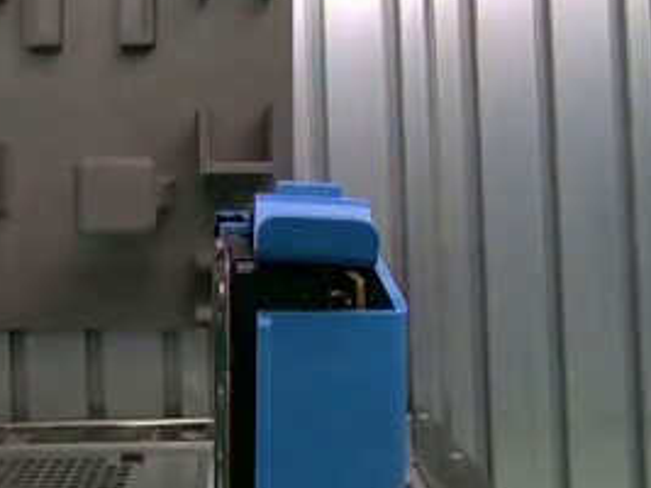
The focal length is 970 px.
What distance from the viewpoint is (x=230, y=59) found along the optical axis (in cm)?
48.6

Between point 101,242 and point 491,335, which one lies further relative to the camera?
point 491,335

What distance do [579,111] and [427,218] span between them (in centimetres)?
9.7

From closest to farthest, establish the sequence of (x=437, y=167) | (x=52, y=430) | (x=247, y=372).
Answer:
(x=247, y=372)
(x=52, y=430)
(x=437, y=167)

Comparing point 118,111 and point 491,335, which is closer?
point 118,111

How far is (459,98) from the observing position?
50.7cm

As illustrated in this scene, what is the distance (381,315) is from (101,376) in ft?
1.297

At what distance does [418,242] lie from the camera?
50.9 cm

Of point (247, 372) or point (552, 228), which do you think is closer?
point (247, 372)

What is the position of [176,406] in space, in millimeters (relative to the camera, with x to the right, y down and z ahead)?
(-77, 83, 501)

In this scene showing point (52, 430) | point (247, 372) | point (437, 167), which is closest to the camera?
point (247, 372)

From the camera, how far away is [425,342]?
511 mm

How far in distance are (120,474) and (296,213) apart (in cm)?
29.5

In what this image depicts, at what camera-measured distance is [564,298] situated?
518mm

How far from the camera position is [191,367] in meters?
0.500

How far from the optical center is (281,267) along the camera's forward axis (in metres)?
0.136

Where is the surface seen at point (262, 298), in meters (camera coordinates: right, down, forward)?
(-0.009, 0.007, 0.134)

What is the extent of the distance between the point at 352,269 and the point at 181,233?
0.357 meters

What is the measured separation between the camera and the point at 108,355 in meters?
0.495

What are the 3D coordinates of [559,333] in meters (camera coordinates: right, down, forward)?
(0.120, 0.045, 0.519)

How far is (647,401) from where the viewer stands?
1.724ft

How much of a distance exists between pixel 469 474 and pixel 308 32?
23.1cm

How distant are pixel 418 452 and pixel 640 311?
142 millimetres
